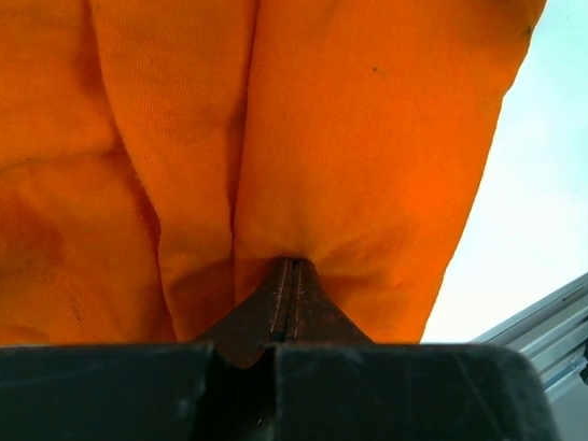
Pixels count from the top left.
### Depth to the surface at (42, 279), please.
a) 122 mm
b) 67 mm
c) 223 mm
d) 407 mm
a

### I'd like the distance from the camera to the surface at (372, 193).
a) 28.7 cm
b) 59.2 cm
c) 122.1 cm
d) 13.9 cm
d

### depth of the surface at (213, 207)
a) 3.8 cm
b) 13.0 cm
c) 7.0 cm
b

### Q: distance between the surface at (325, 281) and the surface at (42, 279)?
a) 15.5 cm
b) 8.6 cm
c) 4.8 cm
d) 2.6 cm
b

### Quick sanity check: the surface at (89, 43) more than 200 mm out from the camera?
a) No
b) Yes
a

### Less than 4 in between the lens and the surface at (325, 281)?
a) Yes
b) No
b

